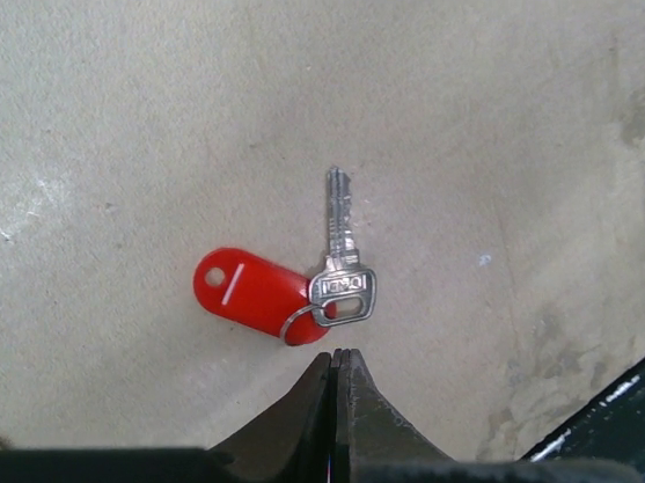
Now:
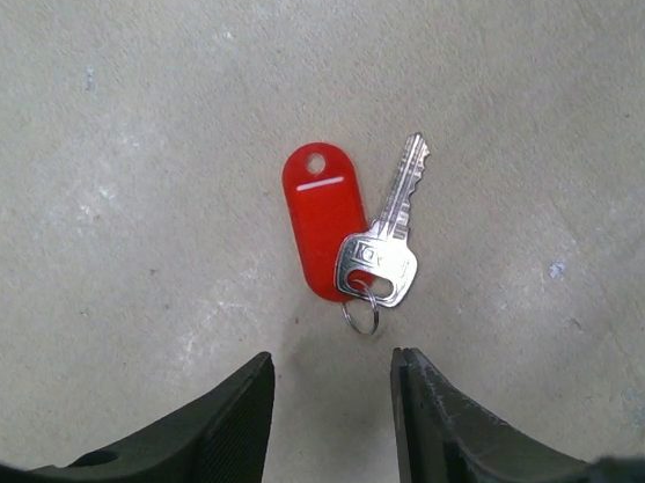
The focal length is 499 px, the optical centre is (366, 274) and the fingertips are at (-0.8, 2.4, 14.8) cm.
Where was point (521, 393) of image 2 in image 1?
[437, 357]
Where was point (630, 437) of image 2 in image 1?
[504, 396]
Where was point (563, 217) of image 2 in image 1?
[498, 217]
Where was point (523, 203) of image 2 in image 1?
[473, 200]
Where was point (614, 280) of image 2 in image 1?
[521, 274]
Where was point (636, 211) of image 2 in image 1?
[547, 222]
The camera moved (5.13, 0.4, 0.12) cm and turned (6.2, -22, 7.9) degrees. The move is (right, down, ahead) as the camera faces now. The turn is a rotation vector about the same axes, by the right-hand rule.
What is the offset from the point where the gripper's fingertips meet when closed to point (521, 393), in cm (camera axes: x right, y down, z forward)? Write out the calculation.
In image 1: (437, 357)
Lens distortion: small
Without the rotation = (437, 357) rotated by (-6.2, 22, -7.9) degrees = (678, 404)
Disparity in x = 678 - 521 = 157 px
Pixels from centre = 678 - 366 = 312 px
Depth = (focal length * move right - pixels from centre * move ahead) / disparity = (499 * 5.13 - 312 * 0.12) / 157 = (2559.87 - 37.44) / 157 = 2522.43 / 157 = 16.1 cm
Right of the camera = (x - centre x) * depth / focal length = (521 - 366) * 16.1 / 499 = 5.0 cm
Down from the camera = (y - centre y) * depth / focal length = (393 - 274) * 16.1 / 499 = 3.8 cm
From the fingertips = (right, down, depth) - fingertips = (5.0, 3.8, 16.1) - (-0.8, 2.4, 14.8) = (5.8, 1.4, 1.3) cm
Would the fingertips close on that exact spot? no
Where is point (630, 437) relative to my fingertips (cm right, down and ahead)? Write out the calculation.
In image 1: (504, 396)
Lens distortion: small
Without the rotation = (504, 396) rotated by (-6.2, 22, -7.9) degrees = (785, 449)
Disparity in x = 785 - 630 = 155 px
Pixels from centre = 785 - 366 = 419 px
Depth = (focal length * move right - pixels from centre * move ahead) / disparity = (499 * 5.13 - 419 * 0.12) / 155 = (2559.87 - 50.28) / 155 = 2509.59 / 155 = 16.2 cm
Right of the camera = (x - centre x) * depth / focal length = (630 - 366) * 16.2 / 499 = 8.6 cm
Down from the camera = (y - centre y) * depth / focal length = (437 - 274) * 16.2 / 499 = 5.3 cm
From the fingertips = (right, down, depth) - fingertips = (8.6, 5.3, 16.2) - (-0.8, 2.4, 14.8) = (9.4, 2.9, 1.4) cm
Would the fingertips close on that exact spot? no
